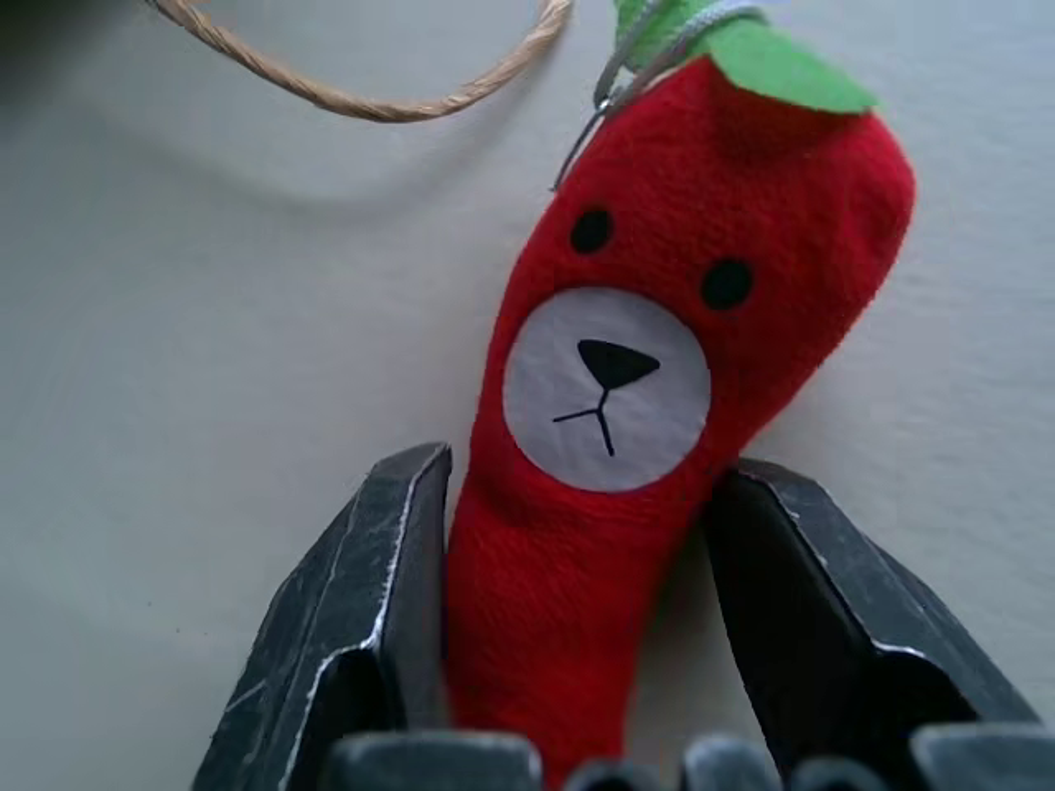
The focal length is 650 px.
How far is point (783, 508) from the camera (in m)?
0.074
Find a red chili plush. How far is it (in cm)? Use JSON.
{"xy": [727, 223], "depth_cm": 7.8}
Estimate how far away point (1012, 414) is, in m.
0.096
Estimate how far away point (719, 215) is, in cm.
7.8
